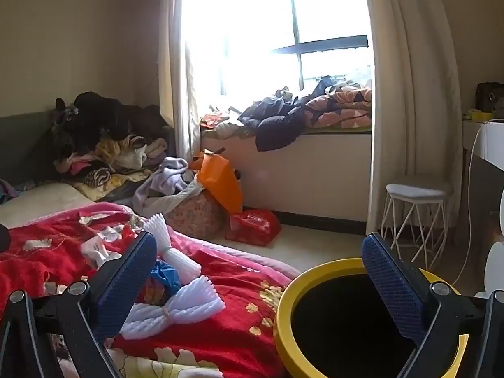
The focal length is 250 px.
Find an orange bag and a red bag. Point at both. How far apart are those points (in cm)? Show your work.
Orange bag: at (217, 178), depth ≈ 167.3 cm
Red bag: at (256, 226), depth ≈ 159.9 cm
Offset in the image plane ≈ 40.4 cm
Depth offset = 167.3 - 159.9 = 7.4 cm
Straight-line distance = √(offset in the image plane² + depth offset²) = √(40.4² + 7.4²) = 41.1 cm
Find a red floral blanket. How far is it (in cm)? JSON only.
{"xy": [224, 356], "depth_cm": 23.7}
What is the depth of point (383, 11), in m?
1.06
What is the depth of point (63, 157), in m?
1.47
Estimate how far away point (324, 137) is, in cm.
154.4
